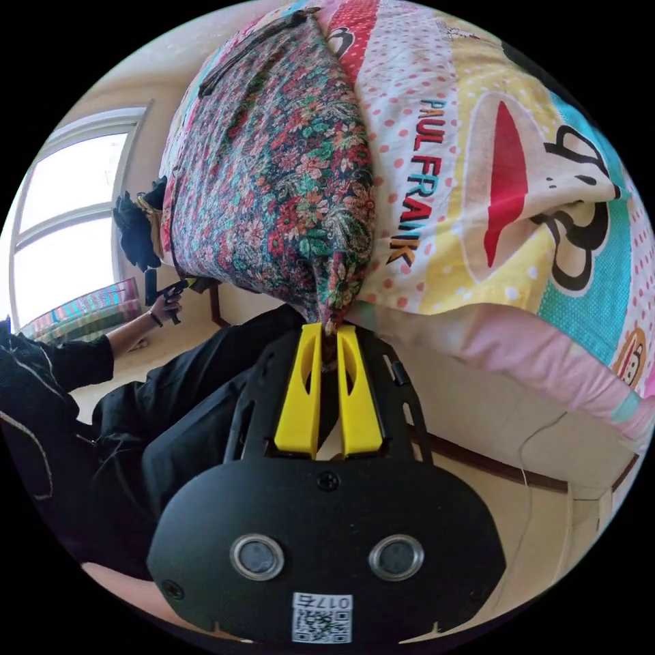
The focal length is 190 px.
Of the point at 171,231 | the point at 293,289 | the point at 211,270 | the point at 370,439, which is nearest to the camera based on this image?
the point at 370,439

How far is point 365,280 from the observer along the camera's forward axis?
15.2 centimetres

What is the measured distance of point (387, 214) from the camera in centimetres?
13.3

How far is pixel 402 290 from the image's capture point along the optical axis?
140 millimetres

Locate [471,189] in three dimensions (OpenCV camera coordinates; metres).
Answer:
(0.107, -0.109, 0.093)

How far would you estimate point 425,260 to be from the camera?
0.123 m

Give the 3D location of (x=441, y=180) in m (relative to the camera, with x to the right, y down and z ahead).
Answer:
(0.087, -0.119, 0.103)

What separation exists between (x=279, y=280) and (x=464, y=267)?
0.182 metres

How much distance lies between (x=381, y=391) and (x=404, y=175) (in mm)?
163

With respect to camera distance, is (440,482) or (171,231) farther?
(171,231)

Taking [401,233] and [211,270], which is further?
[211,270]

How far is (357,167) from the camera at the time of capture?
0.394 feet

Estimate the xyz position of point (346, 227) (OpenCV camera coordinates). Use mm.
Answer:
(13, -79, 128)

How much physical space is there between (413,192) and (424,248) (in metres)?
0.049

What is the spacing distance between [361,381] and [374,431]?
0.077 ft

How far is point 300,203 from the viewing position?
159mm

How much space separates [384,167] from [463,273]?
11.0 centimetres

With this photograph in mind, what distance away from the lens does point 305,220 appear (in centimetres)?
16.0

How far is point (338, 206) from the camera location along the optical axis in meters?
0.136

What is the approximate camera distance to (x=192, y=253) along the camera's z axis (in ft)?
1.151

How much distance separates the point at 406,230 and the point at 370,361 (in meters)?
0.107

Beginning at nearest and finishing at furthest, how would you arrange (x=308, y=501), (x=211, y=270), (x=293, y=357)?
(x=308, y=501) < (x=293, y=357) < (x=211, y=270)

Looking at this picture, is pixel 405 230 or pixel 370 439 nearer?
pixel 370 439
